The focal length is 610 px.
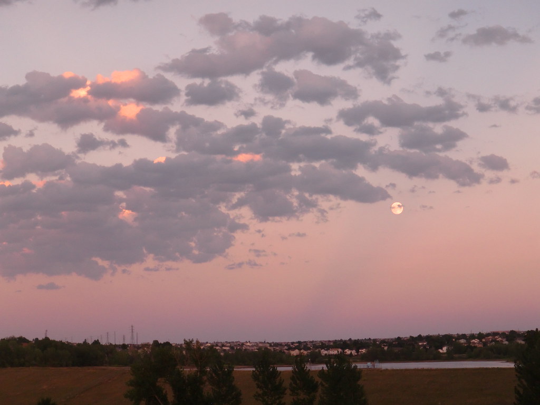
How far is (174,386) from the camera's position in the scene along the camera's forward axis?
205 feet

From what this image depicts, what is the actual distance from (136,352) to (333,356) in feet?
83.9

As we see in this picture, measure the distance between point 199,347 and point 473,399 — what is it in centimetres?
3430

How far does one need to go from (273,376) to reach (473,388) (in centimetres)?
2682

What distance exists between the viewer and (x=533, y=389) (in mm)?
51031

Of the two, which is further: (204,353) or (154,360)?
(204,353)

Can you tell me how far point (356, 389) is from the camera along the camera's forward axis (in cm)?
6275

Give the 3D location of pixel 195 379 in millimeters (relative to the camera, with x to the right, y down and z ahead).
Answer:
(-7695, 18430, 63188)

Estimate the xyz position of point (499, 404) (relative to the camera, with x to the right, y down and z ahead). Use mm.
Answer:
(26340, 23187, 69938)

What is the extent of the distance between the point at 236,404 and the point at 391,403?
21.1 metres

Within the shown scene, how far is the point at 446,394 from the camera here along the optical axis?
7644 centimetres

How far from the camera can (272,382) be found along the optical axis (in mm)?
68875

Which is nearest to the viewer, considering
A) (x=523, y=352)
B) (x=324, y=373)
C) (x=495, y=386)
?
(x=523, y=352)

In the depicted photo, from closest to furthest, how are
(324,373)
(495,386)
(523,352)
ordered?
(523,352) < (324,373) < (495,386)

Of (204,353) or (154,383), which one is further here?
(204,353)

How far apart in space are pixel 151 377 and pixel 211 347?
46.0 feet

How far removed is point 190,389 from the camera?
2480 inches

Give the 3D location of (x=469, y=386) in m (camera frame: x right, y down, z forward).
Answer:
(25.63, 23.67, 78.12)

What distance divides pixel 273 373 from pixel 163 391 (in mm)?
13366

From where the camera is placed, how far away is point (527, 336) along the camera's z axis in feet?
186

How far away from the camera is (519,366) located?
5312cm

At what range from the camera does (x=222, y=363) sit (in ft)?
232
